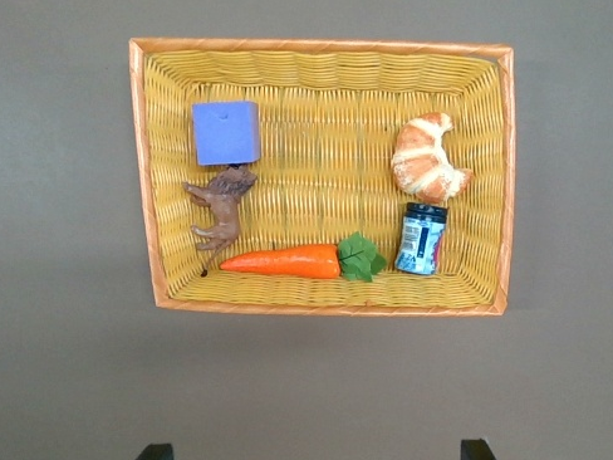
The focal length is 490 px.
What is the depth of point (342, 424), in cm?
61.8
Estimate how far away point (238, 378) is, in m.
0.608
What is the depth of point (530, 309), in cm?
60.0
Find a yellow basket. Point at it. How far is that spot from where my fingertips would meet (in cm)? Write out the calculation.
Where the fingertips would meet: at (319, 448), depth ≈ 16.4 cm
Yellow basket: at (337, 99), depth ≈ 55.4 cm
Forward = object depth − fingertip depth = 55.4 − 16.4 = 39.0 cm
Right of the fingertips ≈ -0.6 cm
Down from the fingertips ≈ -25.5 cm
Total distance = √(forward² + right² + down²) = √(39.0² + (-0.6)² + (-25.5)²) = 46.6 cm
